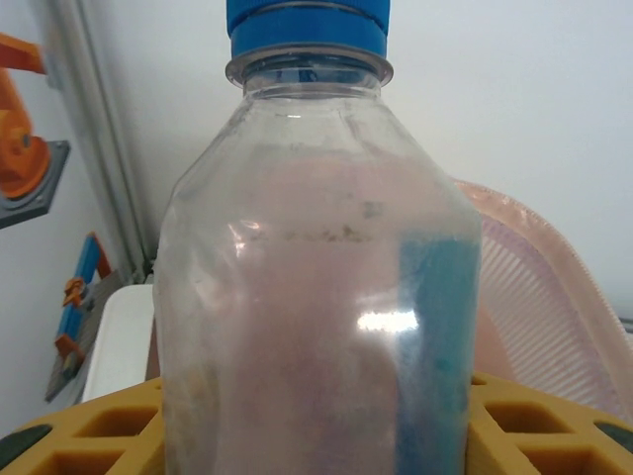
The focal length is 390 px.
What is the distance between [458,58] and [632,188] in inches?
11.54

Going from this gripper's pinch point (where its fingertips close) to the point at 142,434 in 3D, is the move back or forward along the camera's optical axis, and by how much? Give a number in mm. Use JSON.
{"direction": "back", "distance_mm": 32}

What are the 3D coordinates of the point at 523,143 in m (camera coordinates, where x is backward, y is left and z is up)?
(-0.455, -0.249, 0.110)

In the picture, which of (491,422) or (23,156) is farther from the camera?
(23,156)

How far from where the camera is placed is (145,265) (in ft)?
1.973

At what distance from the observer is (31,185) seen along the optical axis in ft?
1.179

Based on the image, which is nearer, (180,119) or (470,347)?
(470,347)

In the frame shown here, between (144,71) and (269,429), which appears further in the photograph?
(144,71)

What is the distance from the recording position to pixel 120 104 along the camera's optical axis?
1.529 ft

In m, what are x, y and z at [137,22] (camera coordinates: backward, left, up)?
(-0.400, 0.181, 0.224)

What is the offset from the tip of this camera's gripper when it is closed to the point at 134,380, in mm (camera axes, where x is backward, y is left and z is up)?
(-284, 176, -104)

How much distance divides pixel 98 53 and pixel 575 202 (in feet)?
1.948

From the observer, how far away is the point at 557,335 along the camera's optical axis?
277mm

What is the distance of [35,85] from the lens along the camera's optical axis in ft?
1.135

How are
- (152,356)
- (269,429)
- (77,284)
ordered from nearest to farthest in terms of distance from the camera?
1. (269,429)
2. (152,356)
3. (77,284)

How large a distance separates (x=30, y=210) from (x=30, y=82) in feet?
0.376

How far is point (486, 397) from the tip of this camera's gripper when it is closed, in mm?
38

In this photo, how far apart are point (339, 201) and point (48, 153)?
0.423 metres

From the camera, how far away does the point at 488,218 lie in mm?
314

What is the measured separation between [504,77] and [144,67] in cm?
39.1

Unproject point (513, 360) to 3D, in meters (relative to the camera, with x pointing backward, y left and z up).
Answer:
(-0.312, -0.163, -0.099)

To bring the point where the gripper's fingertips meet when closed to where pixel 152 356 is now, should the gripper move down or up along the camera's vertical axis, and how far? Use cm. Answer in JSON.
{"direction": "down", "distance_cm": 8.7}

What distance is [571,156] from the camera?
1.510 feet

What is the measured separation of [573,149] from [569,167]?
0.086 ft

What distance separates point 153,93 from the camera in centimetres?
45.4

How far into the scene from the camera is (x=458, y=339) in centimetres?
5.7

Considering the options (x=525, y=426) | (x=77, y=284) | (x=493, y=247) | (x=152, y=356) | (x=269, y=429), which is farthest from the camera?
(x=77, y=284)
